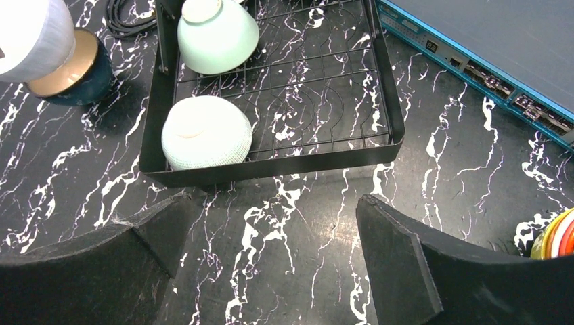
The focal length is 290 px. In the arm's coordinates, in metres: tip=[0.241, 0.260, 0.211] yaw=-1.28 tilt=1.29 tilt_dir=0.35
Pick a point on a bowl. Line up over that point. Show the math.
Bowl: at (76, 86)
Spot straight below the gripper: (317, 249)
Error right in the picture ≈ -0.310 m
Error up in the picture ≈ 0.218 m
Picture right, in the arm's axes = (cos(yaw), sin(yaw)) = (cos(-1.28), sin(-1.28)) = (0.287, -0.958)
Picture up, in the arm's axes = (-sin(yaw), cos(yaw)) = (0.958, 0.287)
Move = error right * picture right + error up * picture up = -0.310 * (0.287, -0.958) + 0.218 * (0.958, 0.287) = (0.120, 0.360) m
Goal = tip + move = (0.241, 0.260) + (0.120, 0.360) = (0.361, 0.620) m
Length of the move = sqrt(0.120^2 + 0.360^2) = 0.379 m
Lined up before moving (within 0.02 m)? 0.379 >= 0.02, so no
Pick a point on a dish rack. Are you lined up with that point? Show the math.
Dish rack: at (311, 88)
Spot straight below the gripper: (317, 249)
Error right in the picture ≈ 0.004 m
Error up in the picture ≈ 0.214 m
Picture right, in the arm's axes = (cos(yaw), sin(yaw)) = (cos(-1.28), sin(-1.28)) = (0.287, -0.958)
Picture up, in the arm's axes = (-sin(yaw), cos(yaw)) = (0.958, 0.287)
Move = error right * picture right + error up * picture up = 0.004 * (0.287, -0.958) + 0.214 * (0.958, 0.287) = (0.206, 0.058) m
Goal = tip + move = (0.241, 0.260) + (0.206, 0.058) = (0.447, 0.318) m
Length of the move = sqrt(0.206^2 + 0.058^2) = 0.214 m
Lined up (within 0.02 m)? 0.214 >= 0.02, so no
